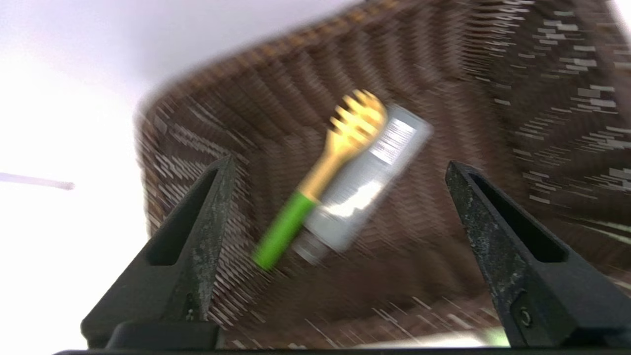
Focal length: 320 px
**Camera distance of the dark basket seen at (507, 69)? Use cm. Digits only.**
22.5

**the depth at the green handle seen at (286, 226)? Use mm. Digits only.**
267

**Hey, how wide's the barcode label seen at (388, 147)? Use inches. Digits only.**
0.8

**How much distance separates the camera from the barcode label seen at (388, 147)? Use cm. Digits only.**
25.9

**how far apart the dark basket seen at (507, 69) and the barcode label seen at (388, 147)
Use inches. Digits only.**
3.9

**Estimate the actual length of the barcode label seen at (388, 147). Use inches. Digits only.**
1.4

